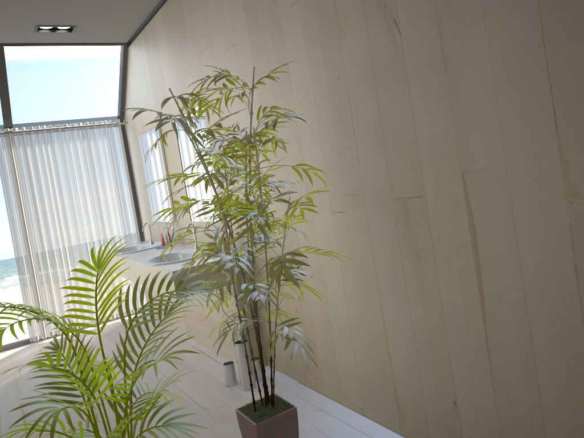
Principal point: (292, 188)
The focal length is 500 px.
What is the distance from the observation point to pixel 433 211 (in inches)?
75.9

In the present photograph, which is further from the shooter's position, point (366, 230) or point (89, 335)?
point (89, 335)

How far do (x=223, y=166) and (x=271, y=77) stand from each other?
1.62 feet

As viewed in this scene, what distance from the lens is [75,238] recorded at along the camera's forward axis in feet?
16.8

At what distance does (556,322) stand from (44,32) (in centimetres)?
435

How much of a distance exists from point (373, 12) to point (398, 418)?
1780 mm

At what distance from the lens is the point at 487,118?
1.66 metres

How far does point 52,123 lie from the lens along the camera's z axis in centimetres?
518

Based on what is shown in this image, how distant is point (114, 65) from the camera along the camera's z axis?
1490 centimetres

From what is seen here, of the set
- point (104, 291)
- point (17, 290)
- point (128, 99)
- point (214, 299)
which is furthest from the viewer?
point (17, 290)

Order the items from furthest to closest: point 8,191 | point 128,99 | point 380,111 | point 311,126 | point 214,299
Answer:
point 128,99 → point 8,191 → point 214,299 → point 311,126 → point 380,111

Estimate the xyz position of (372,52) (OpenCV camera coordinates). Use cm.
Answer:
(33, -56, 207)

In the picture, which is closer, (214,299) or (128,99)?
(214,299)

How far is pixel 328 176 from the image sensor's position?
2.47m

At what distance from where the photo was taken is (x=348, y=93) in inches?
88.2

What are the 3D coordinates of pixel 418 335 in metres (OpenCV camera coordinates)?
(0.53, 0.61, 2.10)

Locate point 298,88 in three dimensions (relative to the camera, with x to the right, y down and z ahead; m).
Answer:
(0.03, -0.51, 2.57)

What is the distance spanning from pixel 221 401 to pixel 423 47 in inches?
89.4

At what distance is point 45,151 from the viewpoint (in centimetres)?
505

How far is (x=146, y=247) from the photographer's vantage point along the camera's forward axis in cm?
484

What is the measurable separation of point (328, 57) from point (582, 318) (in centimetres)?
146

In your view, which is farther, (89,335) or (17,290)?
(17,290)

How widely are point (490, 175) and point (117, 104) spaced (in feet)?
48.0
